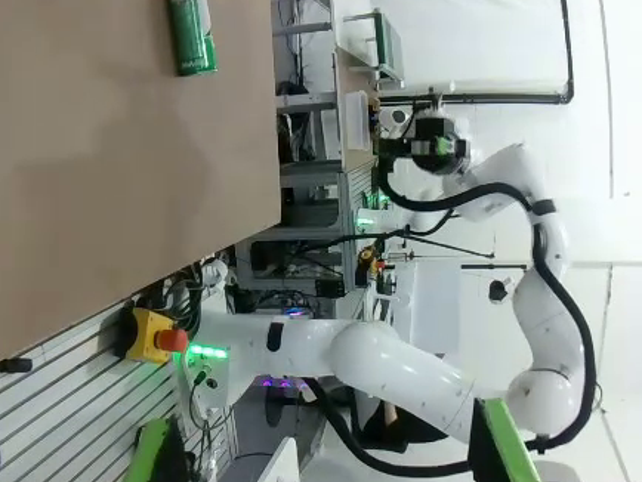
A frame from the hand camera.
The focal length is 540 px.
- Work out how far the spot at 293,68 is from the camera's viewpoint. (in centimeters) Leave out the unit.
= 400.2
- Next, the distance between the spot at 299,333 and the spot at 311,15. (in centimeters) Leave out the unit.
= 341.7
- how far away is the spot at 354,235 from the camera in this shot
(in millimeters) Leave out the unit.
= 2580
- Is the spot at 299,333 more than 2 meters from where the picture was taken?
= no
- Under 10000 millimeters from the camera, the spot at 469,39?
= yes
